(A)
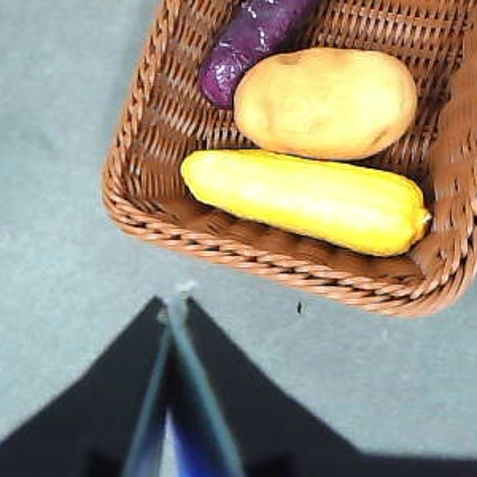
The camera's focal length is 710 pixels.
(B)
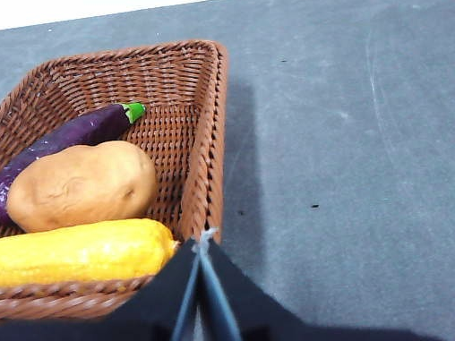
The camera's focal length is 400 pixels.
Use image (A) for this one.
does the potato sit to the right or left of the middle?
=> Right.
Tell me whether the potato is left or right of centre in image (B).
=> Left.
